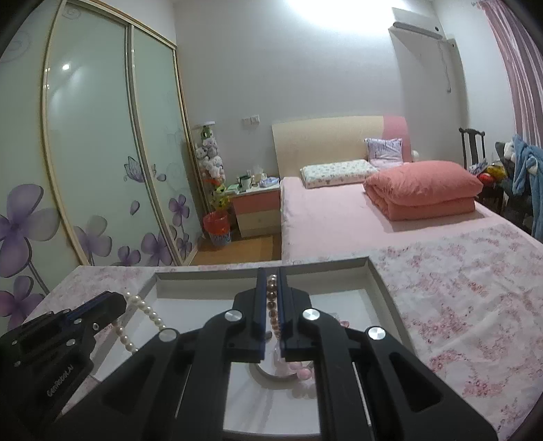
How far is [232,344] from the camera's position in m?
0.07

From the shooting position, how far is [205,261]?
1812 mm

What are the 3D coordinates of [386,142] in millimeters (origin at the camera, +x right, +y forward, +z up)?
(1161, 1822, 796)

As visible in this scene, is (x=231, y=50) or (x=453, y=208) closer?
(x=453, y=208)

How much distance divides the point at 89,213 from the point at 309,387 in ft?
3.96

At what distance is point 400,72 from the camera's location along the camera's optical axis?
5.331ft

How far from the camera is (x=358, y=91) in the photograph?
1.79m

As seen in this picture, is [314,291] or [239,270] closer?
[314,291]

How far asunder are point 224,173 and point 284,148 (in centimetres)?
68.4

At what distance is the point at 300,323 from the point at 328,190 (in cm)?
161.5

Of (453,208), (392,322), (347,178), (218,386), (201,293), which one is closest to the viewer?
(218,386)

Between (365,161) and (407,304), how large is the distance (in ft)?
6.38

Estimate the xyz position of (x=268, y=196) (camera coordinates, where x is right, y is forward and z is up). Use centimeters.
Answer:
(-2.5, 191.6, 21.9)

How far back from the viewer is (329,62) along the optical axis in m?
1.69

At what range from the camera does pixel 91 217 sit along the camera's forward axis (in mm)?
823

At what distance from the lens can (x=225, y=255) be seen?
1.86 m

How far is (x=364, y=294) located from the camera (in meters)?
0.24
